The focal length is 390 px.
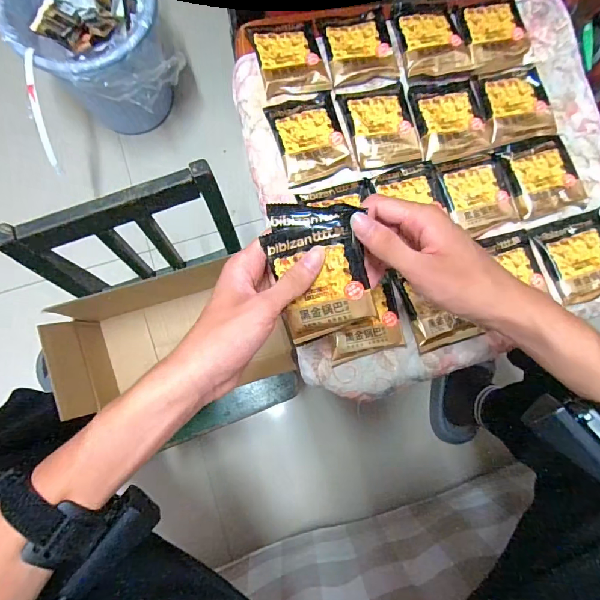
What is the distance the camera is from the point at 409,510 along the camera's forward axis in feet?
2.294

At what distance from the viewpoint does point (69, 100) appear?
860 millimetres

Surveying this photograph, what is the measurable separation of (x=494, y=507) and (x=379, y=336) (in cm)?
42.0

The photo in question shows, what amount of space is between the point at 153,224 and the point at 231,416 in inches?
12.46

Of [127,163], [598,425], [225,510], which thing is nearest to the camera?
[598,425]

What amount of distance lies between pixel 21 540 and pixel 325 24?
21.16 inches

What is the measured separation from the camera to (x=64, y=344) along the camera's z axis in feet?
1.568

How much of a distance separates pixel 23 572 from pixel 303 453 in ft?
2.115

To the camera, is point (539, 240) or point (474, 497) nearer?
point (539, 240)

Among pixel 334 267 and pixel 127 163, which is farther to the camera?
pixel 127 163

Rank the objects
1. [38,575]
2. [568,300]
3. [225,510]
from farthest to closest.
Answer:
[225,510], [568,300], [38,575]

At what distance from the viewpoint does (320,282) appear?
0.998ft

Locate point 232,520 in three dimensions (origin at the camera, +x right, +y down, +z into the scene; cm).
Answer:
(-13.4, 44.2, 77.0)

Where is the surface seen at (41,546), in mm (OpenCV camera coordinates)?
(-154, 147, 229)

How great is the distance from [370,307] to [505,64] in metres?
0.364

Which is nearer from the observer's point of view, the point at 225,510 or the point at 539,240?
the point at 539,240

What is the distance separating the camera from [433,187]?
16.24 inches

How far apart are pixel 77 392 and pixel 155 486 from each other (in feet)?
1.221

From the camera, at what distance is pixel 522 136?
438 mm

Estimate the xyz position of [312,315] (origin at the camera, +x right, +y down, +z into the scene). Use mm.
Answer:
(10, 13, 313)

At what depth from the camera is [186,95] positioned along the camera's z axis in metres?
0.927

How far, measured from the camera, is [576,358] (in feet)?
0.851

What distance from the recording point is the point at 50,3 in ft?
2.219
